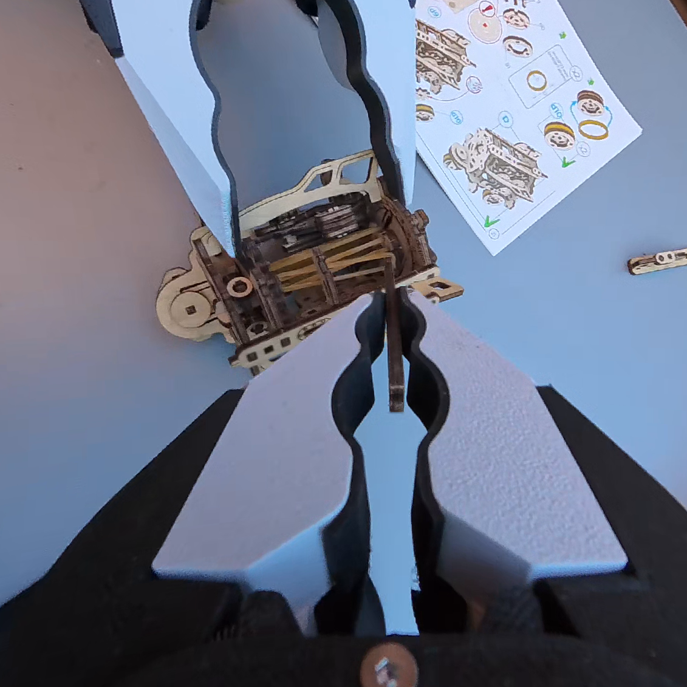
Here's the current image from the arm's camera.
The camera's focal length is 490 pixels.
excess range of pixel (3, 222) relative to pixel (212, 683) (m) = 0.175
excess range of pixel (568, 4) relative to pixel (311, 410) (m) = 0.202
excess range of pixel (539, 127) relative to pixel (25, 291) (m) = 0.053
